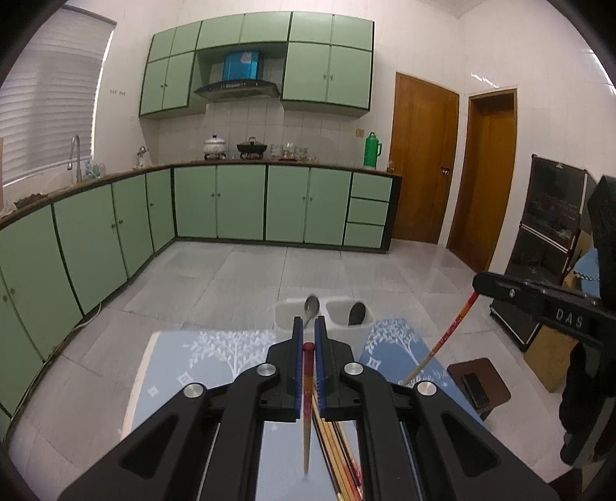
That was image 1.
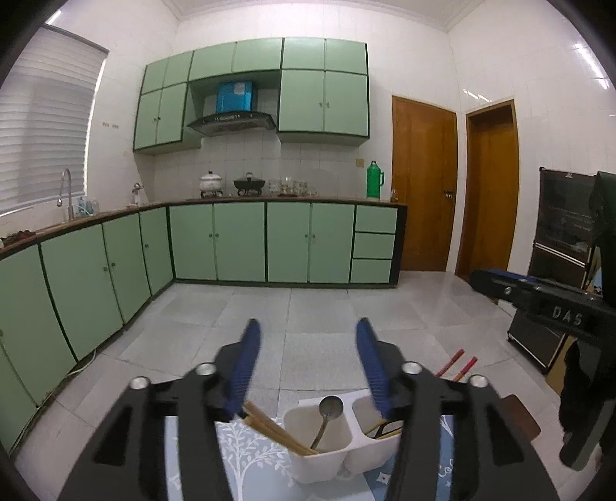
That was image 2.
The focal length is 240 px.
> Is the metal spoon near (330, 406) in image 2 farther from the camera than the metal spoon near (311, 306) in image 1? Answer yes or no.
No.
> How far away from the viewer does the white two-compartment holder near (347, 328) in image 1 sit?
0.33m.
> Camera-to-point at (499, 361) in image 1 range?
0.98m.
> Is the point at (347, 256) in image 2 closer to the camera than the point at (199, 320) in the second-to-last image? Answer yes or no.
No.
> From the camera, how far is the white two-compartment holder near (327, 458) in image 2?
0.19m.
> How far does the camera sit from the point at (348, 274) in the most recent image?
2.08m.
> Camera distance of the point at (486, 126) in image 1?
1.82m.
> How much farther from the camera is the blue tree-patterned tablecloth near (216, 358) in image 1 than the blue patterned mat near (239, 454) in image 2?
0.13m.
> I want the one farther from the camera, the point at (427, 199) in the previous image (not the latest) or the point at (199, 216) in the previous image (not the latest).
The point at (427, 199) in the previous image (not the latest).
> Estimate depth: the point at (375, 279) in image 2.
2.10m.
